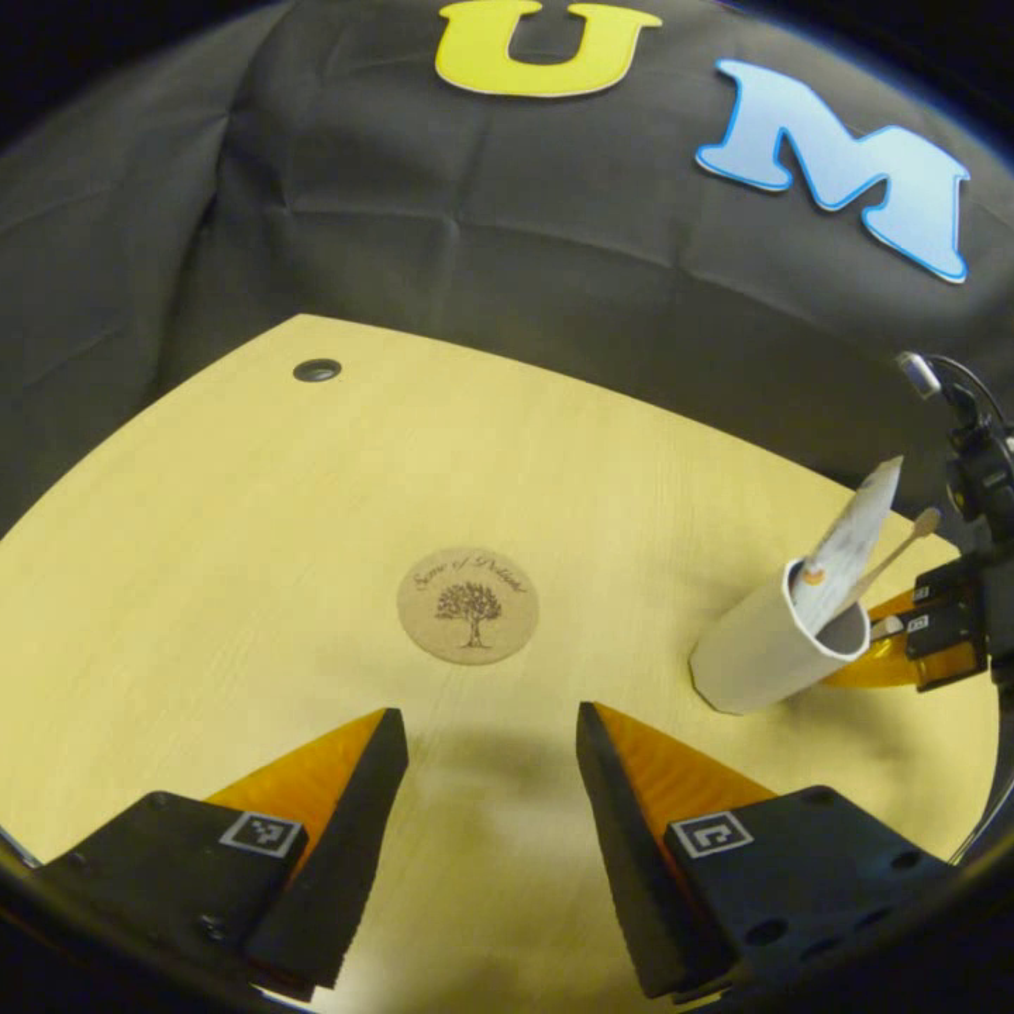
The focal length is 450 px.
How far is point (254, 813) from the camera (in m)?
0.070
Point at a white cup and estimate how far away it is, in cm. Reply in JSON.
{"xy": [761, 659], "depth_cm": 22.7}
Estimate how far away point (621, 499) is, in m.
0.417
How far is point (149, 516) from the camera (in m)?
0.299
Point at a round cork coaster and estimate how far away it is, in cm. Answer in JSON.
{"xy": [468, 596], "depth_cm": 31.1}
